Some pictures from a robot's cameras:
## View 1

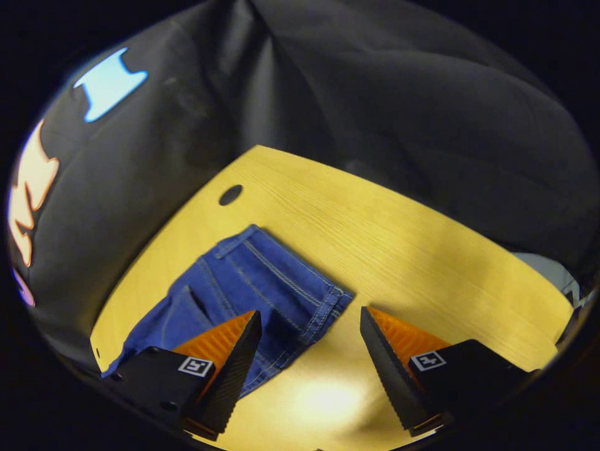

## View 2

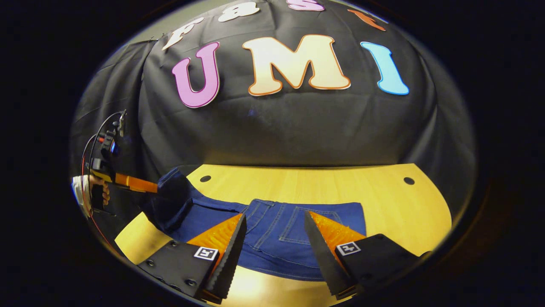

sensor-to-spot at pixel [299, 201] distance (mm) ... 389
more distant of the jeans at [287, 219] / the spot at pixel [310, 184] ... spot at pixel [310, 184]
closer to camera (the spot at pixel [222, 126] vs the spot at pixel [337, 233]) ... spot at pixel [337, 233]
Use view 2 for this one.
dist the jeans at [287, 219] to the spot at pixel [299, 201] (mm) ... 104
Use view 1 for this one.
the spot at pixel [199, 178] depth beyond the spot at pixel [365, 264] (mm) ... 260
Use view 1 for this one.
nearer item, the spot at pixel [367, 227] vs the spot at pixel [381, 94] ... spot at pixel [367, 227]
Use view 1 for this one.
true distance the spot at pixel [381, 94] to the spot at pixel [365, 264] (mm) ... 592
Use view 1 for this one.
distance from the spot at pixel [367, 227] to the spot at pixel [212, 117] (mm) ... 465
